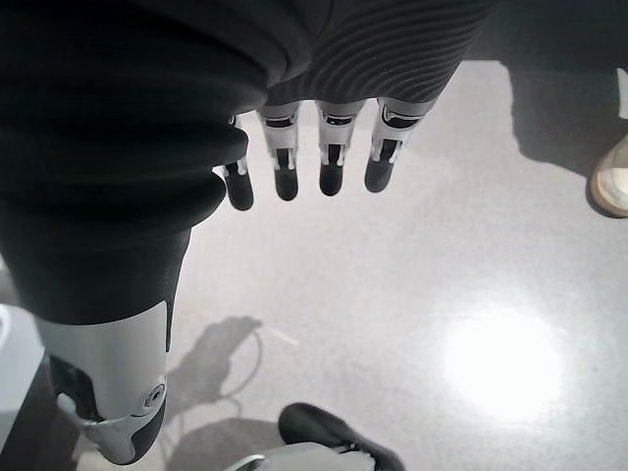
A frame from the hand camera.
(1) Could you tell me how far apart pixel (365, 130) and pixel (313, 340) really are? I need it in centimetres. Use a full sentence.
Solution: The distance of pixel (365, 130) from pixel (313, 340) is about 44.4 centimeters.
(2) Which one's further back, pixel (606, 49) or pixel (99, 150)? Use a full sentence.
Solution: Given pixel (606, 49) and pixel (99, 150), the farther one from the lens is pixel (606, 49).
(3) Find the distance between pixel (478, 444) and the camera. I need it in centimetres. Use a full sentence.
Solution: Along the camera's viewing axis, pixel (478, 444) is 43.8 centimeters out.
(4) i need the depth for pixel (313, 340)
I need it in centimetres. Use a full sentence.
Solution: From the viewpoint of this photo, pixel (313, 340) is 53.2 centimeters away.
(5) Which is farther out, pixel (365, 130) or pixel (263, 343)? Use a full sentence.
Solution: Of pixel (365, 130) and pixel (263, 343), the more distant from the viewpoint is pixel (365, 130).
(6) Need depth of pixel (252, 279) from the camera. I need it in centimetres. Use a full sentence.
Solution: Pixel (252, 279) lies at roughly 59.2 centimeters from the camera.
(7) Find the distance between pixel (263, 343) and pixel (99, 150). I need it in centimetres. Use a full sentence.
Solution: The 3D distance between pixel (263, 343) and pixel (99, 150) comes to 54.7 centimeters.
